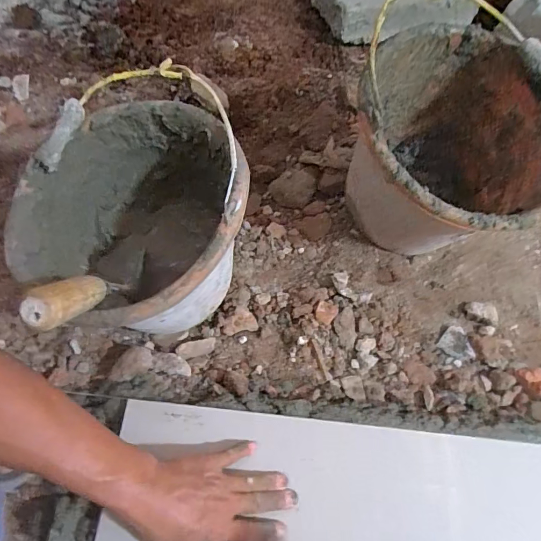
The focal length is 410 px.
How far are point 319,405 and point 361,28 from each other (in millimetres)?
758

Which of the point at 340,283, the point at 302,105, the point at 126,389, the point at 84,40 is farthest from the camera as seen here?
the point at 84,40

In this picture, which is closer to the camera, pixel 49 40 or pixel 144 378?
pixel 144 378

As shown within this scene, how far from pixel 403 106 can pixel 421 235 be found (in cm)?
20.0

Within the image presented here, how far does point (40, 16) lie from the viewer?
3.140 feet

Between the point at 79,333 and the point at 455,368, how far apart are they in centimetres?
51.6

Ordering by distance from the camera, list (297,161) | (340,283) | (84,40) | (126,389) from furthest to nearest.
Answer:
(84,40)
(297,161)
(340,283)
(126,389)

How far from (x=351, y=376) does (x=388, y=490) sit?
0.465ft

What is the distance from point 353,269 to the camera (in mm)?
632

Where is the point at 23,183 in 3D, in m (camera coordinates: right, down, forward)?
(-0.279, -0.097, 0.447)

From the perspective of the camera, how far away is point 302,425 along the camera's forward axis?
0.46m

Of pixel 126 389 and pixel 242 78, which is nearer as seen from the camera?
pixel 126 389

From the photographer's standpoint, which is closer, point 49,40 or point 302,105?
point 302,105

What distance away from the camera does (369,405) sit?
0.49m

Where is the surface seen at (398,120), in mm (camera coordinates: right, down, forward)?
(194, -229, 655)

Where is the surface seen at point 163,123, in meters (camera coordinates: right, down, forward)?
(-0.139, -0.185, 0.521)

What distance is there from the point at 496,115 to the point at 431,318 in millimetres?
304

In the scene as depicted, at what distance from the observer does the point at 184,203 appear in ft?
1.91

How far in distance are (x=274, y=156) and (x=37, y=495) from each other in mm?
604

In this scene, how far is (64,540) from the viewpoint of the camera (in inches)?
15.36

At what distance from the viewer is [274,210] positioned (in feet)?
2.24

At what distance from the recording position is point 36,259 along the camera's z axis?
43.1 cm

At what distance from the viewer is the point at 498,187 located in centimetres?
62.3
